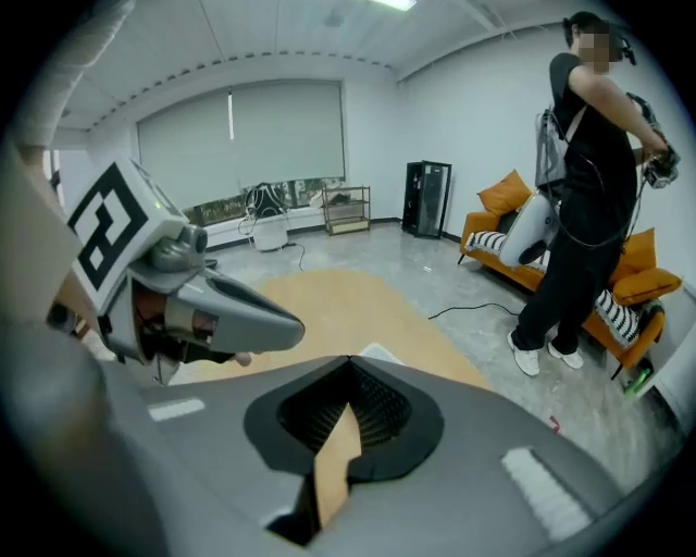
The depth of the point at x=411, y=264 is 152 centimeters.
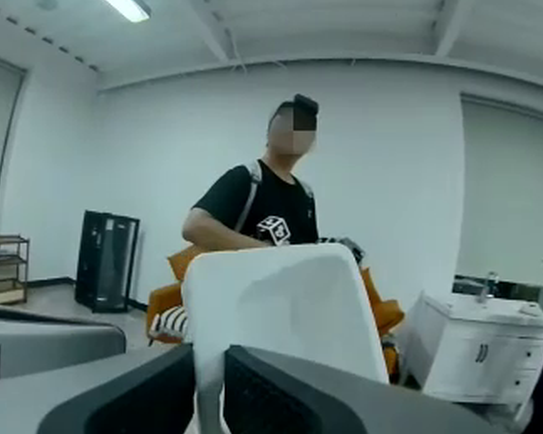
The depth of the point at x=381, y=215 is 201 centimeters.
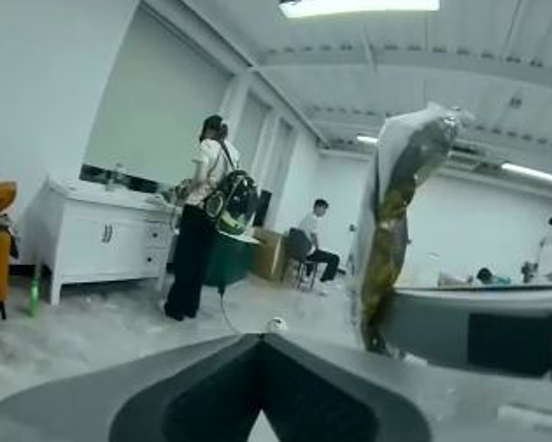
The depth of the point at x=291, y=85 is 370 centimeters.
